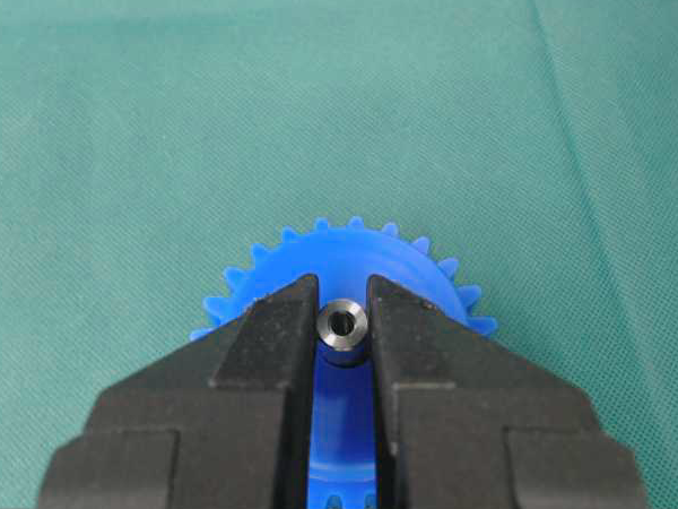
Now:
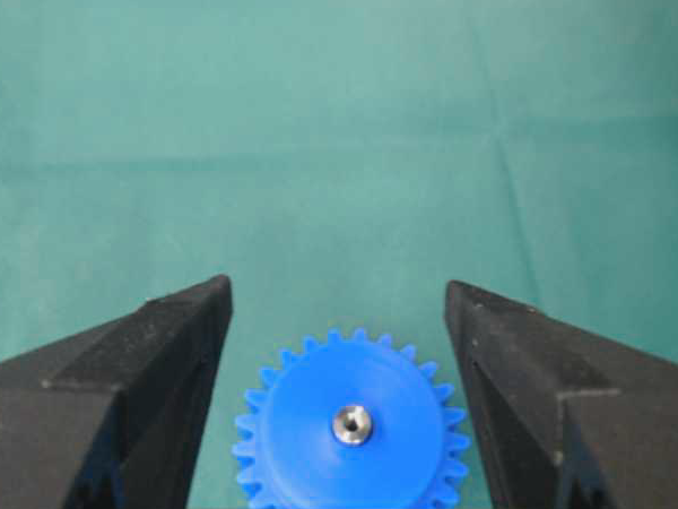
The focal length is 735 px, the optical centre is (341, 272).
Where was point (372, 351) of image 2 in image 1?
[370, 235]
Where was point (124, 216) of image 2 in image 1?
[57, 88]
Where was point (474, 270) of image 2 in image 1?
[500, 150]
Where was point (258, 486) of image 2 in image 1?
hidden
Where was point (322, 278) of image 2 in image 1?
[307, 161]
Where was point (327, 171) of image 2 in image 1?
[313, 31]
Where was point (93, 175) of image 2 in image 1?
[18, 39]
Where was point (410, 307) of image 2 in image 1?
[420, 195]
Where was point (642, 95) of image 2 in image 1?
out of view
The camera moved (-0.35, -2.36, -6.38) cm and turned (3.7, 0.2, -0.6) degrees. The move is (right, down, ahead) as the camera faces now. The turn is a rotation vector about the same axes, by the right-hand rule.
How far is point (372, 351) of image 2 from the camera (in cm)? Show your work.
Same point in image 1: (370, 235)
Lens distortion: small
Without the rotation = (370, 235) rotated by (-3.7, -0.2, 0.6) degrees = (368, 283)
Shift in y = 283 − 351 = -68 px
Pixels from centre = 283 − 272 = 11 px
Depth = (focal length × move down − pixels from centre × move ahead) ÷ shift = (735 × (-2.36) − 11 × (-6.38)) ÷ (-68) = (-1734.6 − (-70.18)) ÷ (-68) = -1664.42 ÷ (-68) = 24.5 cm
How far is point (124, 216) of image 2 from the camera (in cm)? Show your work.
Same point in image 1: (57, 88)
Lens distortion: small
Without the rotation = (57, 88) rotated by (-3.7, -0.2, 0.6) degrees = (60, 135)
Shift in y = 135 − 216 = -81 px
Pixels from centre = 135 − 272 = -137 px
Depth = (focal length × move down − pixels from centre × move ahead) ÷ shift = (735 × (-2.36) − (-137) × (-6.38)) ÷ (-81) = (-1734.6 − 874.06) ÷ (-81) = -2608.66 ÷ (-81) = 32.2 cm
